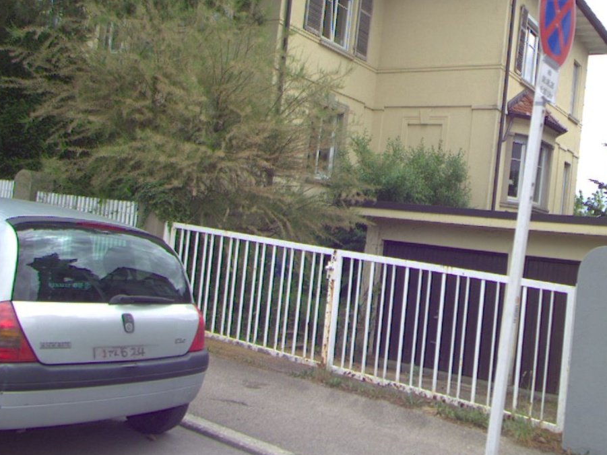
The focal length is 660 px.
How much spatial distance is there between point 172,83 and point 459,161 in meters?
8.58

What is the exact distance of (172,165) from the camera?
28.6ft

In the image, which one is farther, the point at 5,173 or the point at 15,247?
the point at 5,173

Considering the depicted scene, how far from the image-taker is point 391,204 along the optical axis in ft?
47.0

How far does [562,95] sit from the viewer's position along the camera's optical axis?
3870 mm

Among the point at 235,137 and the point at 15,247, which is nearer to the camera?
the point at 15,247

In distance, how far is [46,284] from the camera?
4108 millimetres

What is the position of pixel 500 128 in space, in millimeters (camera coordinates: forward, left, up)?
(16470, -5060, 2438)

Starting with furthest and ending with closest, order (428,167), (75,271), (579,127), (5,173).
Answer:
(579,127), (428,167), (5,173), (75,271)

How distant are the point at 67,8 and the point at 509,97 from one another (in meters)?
11.2

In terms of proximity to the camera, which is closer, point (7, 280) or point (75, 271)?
point (7, 280)

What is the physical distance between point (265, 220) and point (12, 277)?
5.85 m

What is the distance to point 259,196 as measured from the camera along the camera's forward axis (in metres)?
9.25

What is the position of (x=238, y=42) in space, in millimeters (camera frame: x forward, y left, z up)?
(9004, 820, 2350)

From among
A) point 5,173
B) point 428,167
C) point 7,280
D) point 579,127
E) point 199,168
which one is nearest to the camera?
point 7,280

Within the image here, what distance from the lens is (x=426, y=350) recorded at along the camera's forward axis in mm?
11857

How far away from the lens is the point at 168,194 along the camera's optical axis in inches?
334

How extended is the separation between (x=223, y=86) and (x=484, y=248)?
5.18m

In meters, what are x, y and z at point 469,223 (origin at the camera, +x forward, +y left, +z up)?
(10.94, -2.82, 0.08)

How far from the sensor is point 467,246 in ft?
37.4

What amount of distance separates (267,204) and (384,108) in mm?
10180

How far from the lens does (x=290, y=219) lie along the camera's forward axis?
9.35m

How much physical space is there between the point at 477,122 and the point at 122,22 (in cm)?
1015
